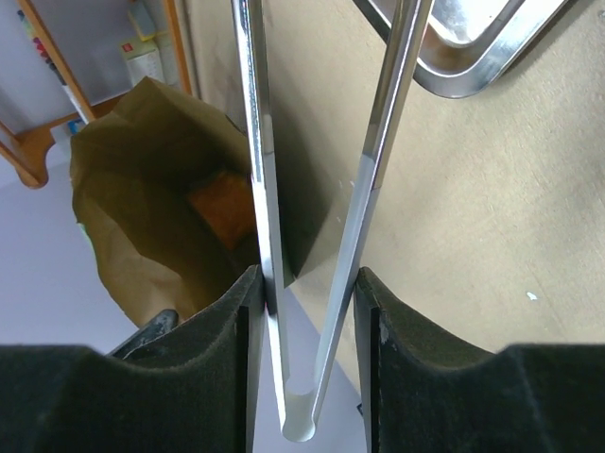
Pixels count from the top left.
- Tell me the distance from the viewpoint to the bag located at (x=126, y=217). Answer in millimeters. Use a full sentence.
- The picture puts the bag located at (x=126, y=217) at a depth of 359 mm.
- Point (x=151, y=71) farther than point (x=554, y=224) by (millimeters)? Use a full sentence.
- The distance from the camera to point (x=151, y=71) exceeds that to point (x=554, y=224) by 500 mm.
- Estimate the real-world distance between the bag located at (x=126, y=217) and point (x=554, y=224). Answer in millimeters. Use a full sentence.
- Point (x=554, y=224) lies at a distance from the bag located at (x=126, y=217) of about 322 mm.
